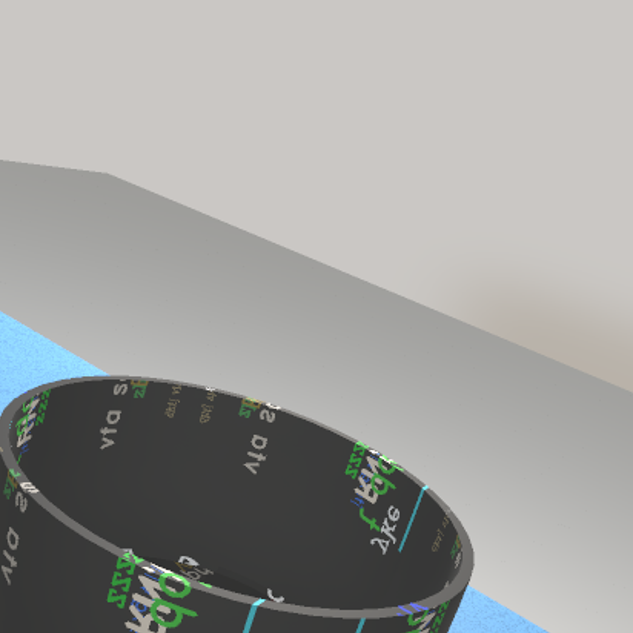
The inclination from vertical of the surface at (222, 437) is 2 deg.
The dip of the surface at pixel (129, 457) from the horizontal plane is 82 deg.
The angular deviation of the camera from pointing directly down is 77 deg.
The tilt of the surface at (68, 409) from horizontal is 89 deg.
